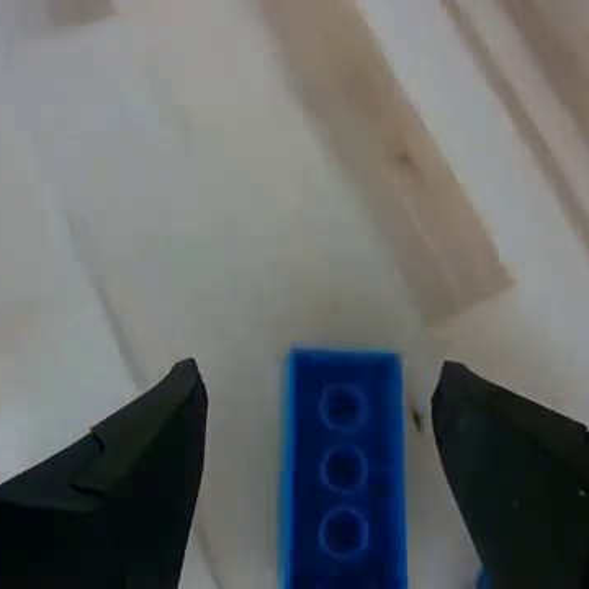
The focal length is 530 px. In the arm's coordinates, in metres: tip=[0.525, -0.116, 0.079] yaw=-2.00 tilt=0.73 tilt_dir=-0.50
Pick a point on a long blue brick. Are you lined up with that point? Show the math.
Long blue brick: pixel (344, 475)
Going straight down, the gripper lands at: (295, 421)
Error right in the picture ≈ 0.014 m
Error up in the picture ≈ -0.013 m
Picture right, in the arm's axes = (cos(yaw), sin(yaw)) = (cos(-2.00), sin(-2.00)) = (-0.416, -0.909)
Picture up, in the arm's axes = (-sin(yaw), cos(yaw)) = (0.909, -0.416)
Move = error right × picture right + error up × picture up = 0.014 × (-0.416, -0.909) + (-0.013) × (0.909, -0.416) = (-0.018, -0.007) m
Target = tip + move = (0.525, -0.116) + (-0.018, -0.007) = (0.507, -0.123) m
Length of the move = √((-0.018)² + (-0.007)²) = 0.019 m
Lined up (within 0.02 m)? 0.019 < 0.02, so yes
